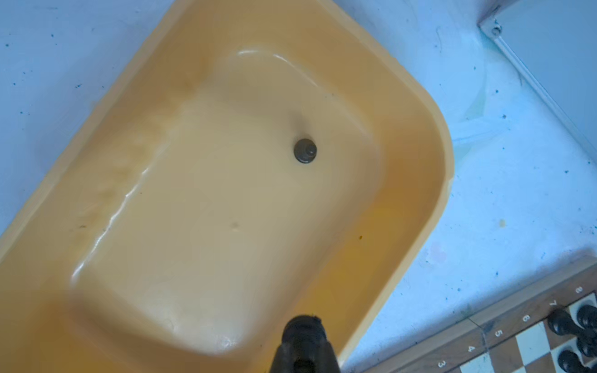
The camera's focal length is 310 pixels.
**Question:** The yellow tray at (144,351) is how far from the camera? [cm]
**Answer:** The distance between the camera and the yellow tray at (144,351) comes out to 20.7 cm.

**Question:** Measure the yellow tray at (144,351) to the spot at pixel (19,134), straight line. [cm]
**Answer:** The 3D distance between the yellow tray at (144,351) and the spot at pixel (19,134) comes to 15.0 cm.

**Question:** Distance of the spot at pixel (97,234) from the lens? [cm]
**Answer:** From where the picture was taken, the spot at pixel (97,234) is about 19.6 cm away.

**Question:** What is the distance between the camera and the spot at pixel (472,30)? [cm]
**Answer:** The spot at pixel (472,30) is at a depth of 22.7 cm.

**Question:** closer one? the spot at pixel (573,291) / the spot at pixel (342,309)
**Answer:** Of the spot at pixel (573,291) and the spot at pixel (342,309), the one in front from the camera's view is the spot at pixel (342,309).

